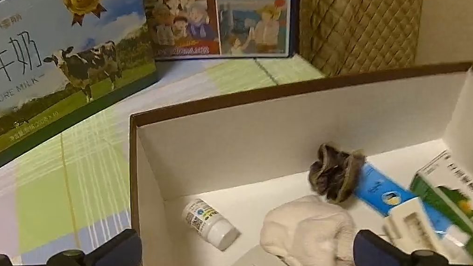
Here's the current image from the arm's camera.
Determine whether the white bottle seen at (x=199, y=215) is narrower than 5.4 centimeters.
yes
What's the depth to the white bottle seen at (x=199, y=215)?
~30.8 centimeters
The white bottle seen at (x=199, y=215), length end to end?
~5.3 centimeters
